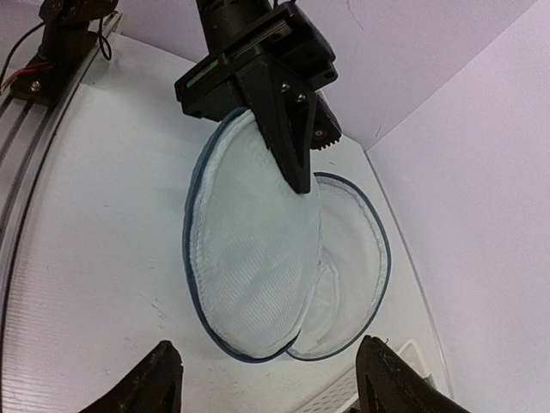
The z-distance from the camera to point x=39, y=76 is 271 mm.
Point x=161, y=167 appears at a camera distance of 350 mm.
The camera depth at point x=296, y=167 is 168 mm.
Between point x=134, y=126 and point x=190, y=339, the more distant from the lens is point x=134, y=126.
Checking point x=216, y=210 against point x=433, y=17, the farther from the camera turns out to be point x=433, y=17.
The straight-line distance between point x=190, y=339 and point x=134, y=126 is 276 mm.
The distance separating point x=296, y=167 and point x=39, y=76 is roughly 354 mm.
